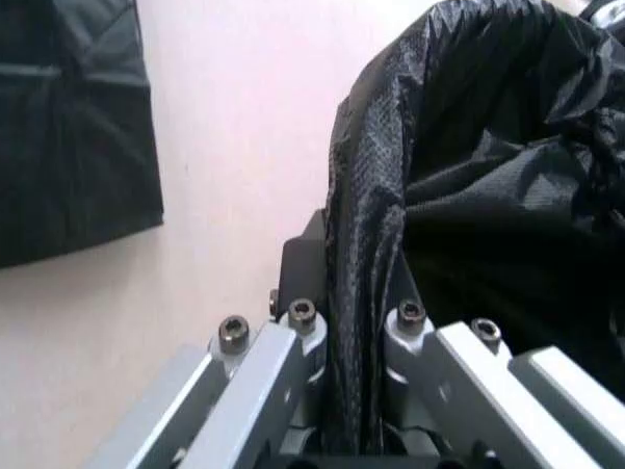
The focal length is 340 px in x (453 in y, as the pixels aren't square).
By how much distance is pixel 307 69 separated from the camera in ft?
2.10

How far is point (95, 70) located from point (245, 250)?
0.935 ft

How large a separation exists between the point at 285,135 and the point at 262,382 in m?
0.56

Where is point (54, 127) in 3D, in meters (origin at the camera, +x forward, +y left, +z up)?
(0.292, 0.231, 0.072)

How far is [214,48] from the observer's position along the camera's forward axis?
46.2 cm

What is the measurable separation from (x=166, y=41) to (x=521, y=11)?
0.39 meters

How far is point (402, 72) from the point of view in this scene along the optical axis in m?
0.12

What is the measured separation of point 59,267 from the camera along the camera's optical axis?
329 millimetres

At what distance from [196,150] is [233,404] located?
1.394 ft

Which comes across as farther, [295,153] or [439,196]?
[295,153]

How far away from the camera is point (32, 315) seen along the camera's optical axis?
1.029ft

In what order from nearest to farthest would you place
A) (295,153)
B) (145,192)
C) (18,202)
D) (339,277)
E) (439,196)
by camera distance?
(339,277), (439,196), (18,202), (145,192), (295,153)

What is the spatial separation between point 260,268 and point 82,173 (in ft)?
1.00

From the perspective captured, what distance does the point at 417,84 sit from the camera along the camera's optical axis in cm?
11.9

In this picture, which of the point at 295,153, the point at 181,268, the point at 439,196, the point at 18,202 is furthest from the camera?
the point at 295,153

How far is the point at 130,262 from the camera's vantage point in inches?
15.30

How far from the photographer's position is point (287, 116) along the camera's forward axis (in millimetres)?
600

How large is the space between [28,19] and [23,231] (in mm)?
134

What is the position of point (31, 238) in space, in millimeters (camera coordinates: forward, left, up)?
(287, 247, -3)

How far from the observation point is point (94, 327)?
361 millimetres

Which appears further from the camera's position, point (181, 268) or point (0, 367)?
point (181, 268)

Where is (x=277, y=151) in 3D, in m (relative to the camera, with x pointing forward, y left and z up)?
(0.584, 0.062, 0.109)
